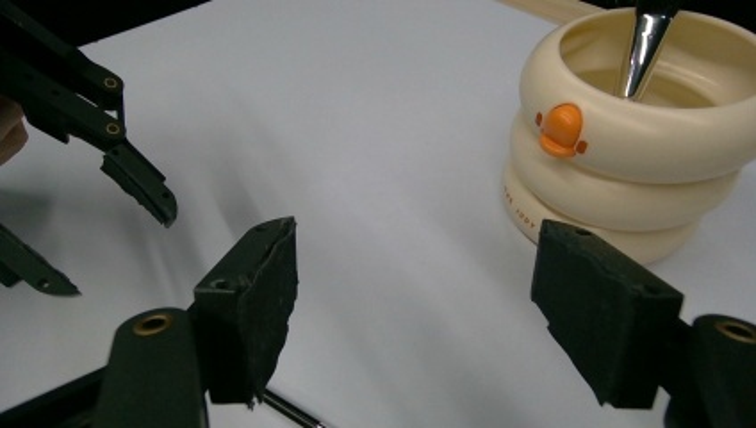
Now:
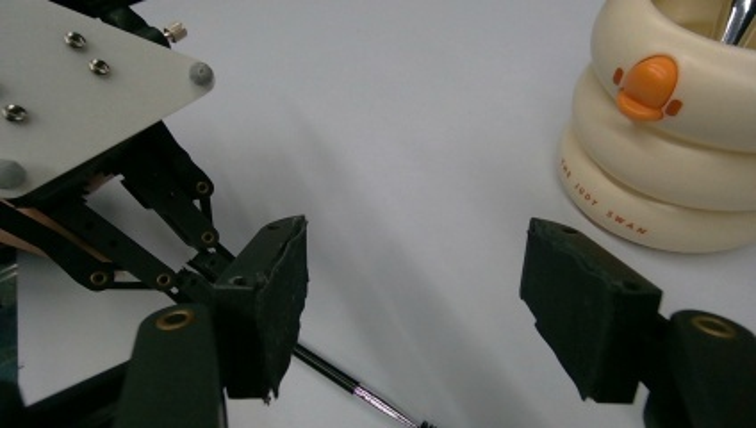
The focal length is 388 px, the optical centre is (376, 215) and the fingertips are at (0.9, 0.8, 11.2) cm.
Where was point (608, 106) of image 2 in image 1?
[536, 144]
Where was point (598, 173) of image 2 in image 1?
[534, 200]
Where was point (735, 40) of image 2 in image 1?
[632, 92]
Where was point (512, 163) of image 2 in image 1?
[465, 189]
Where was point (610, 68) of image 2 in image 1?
[533, 112]
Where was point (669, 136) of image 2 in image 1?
[585, 170]
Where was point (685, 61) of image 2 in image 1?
[586, 109]
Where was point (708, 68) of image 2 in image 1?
[603, 115]
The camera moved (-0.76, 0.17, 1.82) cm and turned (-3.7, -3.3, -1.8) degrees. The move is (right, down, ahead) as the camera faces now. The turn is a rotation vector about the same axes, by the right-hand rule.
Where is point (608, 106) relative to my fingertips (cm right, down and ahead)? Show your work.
Same point in image 1: (536, 144)
Lens distortion: small
Without the rotation = (536, 144) rotated by (3.7, 3.3, 1.8) degrees = (568, 121)
Shift in x = 568 - 608 = -40 px
Pixels from centre = 568 - 376 = 192 px
Depth = (focal length × move right - pixels from centre × move ahead) / shift = (388 × (-0.76) - 192 × 1.82) / (-40) = (-294.88 - 349.44) / (-40) = -644.32 / (-40) = 16.1 cm
Right of the camera = (x - centre x) × depth / focal length = (608 - 376) × 16.1 / 388 = 9.6 cm
Down from the camera = (y - centre y) × depth / focal length = (106 - 215) × 16.1 / 388 = -4.5 cm
From the fingertips = (right, down, depth) - fingertips = (9.6, -4.5, 16.1) - (0.9, 0.8, 11.2) = (8.7, -5.3, 4.9) cm
Is that point where the fingertips would close? no
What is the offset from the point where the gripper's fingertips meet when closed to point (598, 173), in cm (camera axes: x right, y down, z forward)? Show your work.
Same point in image 1: (534, 200)
Lens distortion: small
Without the rotation = (534, 200) rotated by (3.7, 3.3, 1.8) degrees = (562, 180)
Shift in x = 562 - 598 = -36 px
Pixels from centre = 562 - 376 = 186 px
Depth = (focal length × move right - pixels from centre × move ahead) / shift = (388 × (-0.76) - 186 × 1.82) / (-36) = (-294.88 - 338.52) / (-36) = -633.4 / (-36) = 17.6 cm
Right of the camera = (x - centre x) × depth / focal length = (598 - 376) × 17.6 / 388 = 10.1 cm
Down from the camera = (y - centre y) × depth / focal length = (173 - 215) × 17.6 / 388 = -1.9 cm
From the fingertips = (right, down, depth) - fingertips = (10.1, -1.9, 17.6) - (0.9, 0.8, 11.2) = (9.2, -2.7, 6.4) cm
Is that point where the fingertips would close? no
